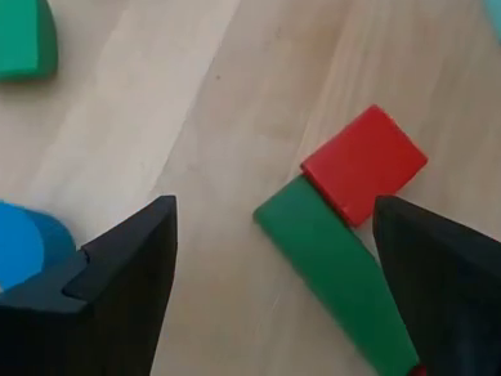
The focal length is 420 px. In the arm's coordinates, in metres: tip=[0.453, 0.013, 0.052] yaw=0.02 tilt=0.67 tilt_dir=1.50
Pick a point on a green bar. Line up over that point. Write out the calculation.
Green bar: pixel (329, 267)
Where the gripper would land: (250, 241)
Error right in the picture ≈ 0.026 m
Error up in the picture ≈ -0.010 m
Picture right, in the arm's axes = (cos(yaw), sin(yaw)) = (cos(0.02), sin(0.02)) = (1.000, 0.020)
Picture up, in the arm's axes = (-sin(yaw), cos(yaw)) = (-0.020, 1.000)
Move = error right × picture right + error up × picture up = 0.026 × (1.000, 0.020) + (-0.010) × (-0.020, 1.000) = (0.026, -0.009) m
New position = tip + move = (0.453, 0.013) + (0.026, -0.009) = (0.479, 0.004) m
Distance to move = √(0.026² + (-0.009)²) = 0.028 m
Lined up before moving (within 0.02 m)? 0.028 ≥ 0.02, so no
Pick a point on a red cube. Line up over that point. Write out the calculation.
Red cube: pixel (362, 164)
Where the gripper would land: (250, 241)
Error right in the picture ≈ 0.040 m
Error up in the picture ≈ 0.026 m
Picture right, in the arm's axes = (cos(yaw), sin(yaw)) = (cos(0.02), sin(0.02)) = (1.000, 0.020)
Picture up, in the arm's axes = (-sin(yaw), cos(yaw)) = (-0.020, 1.000)
Move = error right × picture right + error up × picture up = 0.040 × (1.000, 0.020) + 0.026 × (-0.020, 1.000) = (0.039, 0.027) m
New position = tip + move = (0.453, 0.013) + (0.039, 0.027) = (0.492, 0.040) m
Distance to move = √(0.039² + 0.027²) = 0.047 m
Lined up before moving (within 0.02 m)? 0.047 ≥ 0.02, so no
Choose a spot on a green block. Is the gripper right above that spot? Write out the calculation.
Green block: pixel (8, 31)
Where the gripper would land: (250, 241)
Error right in the picture ≈ -0.094 m
Error up in the picture ≈ 0.077 m
Picture right, in the arm's axes = (cos(yaw), sin(yaw)) = (cos(0.02), sin(0.02)) = (1.000, 0.020)
Picture up, in the arm's axes = (-sin(yaw), cos(yaw)) = (-0.020, 1.000)
Move = error right × picture right + error up × picture up = -0.094 × (1.000, 0.020) + 0.077 × (-0.020, 1.000) = (-0.096, 0.075) m
New position = tip + move = (0.453, 0.013) + (-0.096, 0.075) = (0.357, 0.088) m
Distance to move = √((-0.096)² + 0.075²) = 0.122 m
Lined up (within 0.02 m)? 0.122 ≥ 0.02, so no
